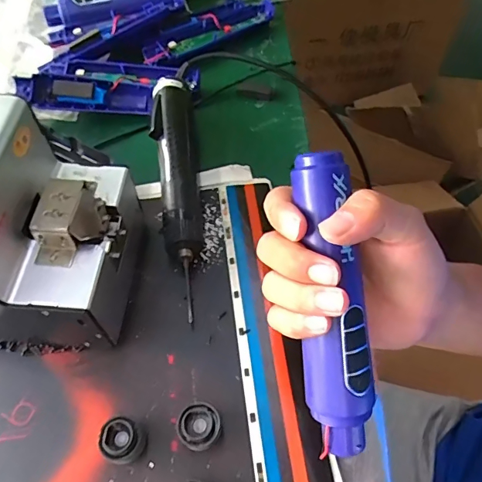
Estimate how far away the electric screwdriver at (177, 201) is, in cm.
41.1
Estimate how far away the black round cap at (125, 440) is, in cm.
30.3
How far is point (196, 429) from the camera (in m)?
0.292
